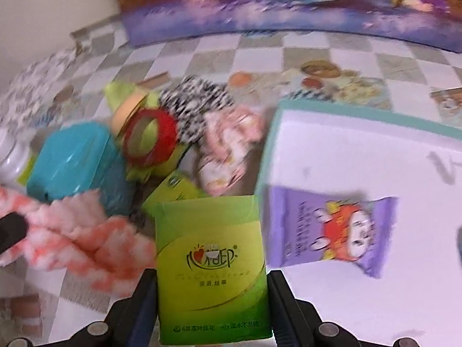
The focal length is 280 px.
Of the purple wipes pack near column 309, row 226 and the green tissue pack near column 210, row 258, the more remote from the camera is the purple wipes pack.
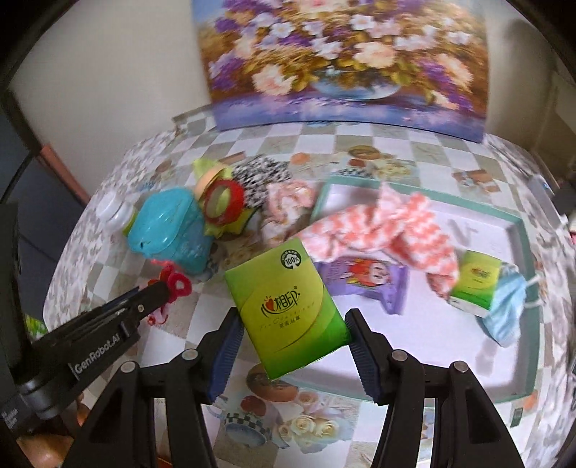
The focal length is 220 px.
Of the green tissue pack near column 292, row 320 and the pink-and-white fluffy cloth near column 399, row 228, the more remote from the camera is the pink-and-white fluffy cloth.
